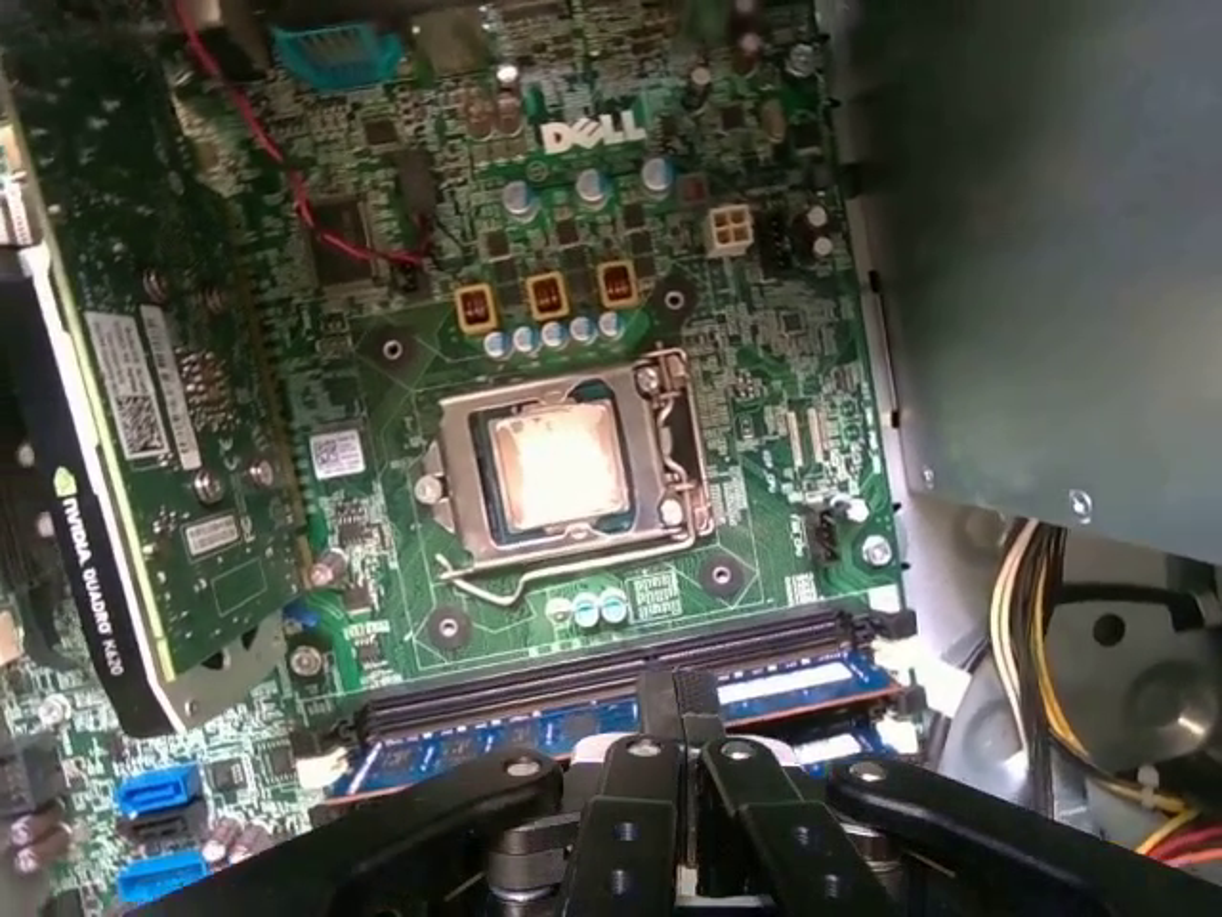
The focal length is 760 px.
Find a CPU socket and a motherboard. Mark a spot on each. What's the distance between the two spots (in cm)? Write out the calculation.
CPU socket: pixel (569, 472), depth ≈ 19.6 cm
Motherboard: pixel (455, 306), depth ≈ 19.7 cm
Gap across the image ≈ 5.3 cm
Depth gap = 19.7 - 19.6 = 0.1 cm
Total distance = √(gap across the image² + depth gap²) = √(5.3² + 0.1²) = 5.3 cm
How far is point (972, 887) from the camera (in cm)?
9.3
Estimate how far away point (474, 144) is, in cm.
19.4
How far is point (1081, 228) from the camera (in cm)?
12.7
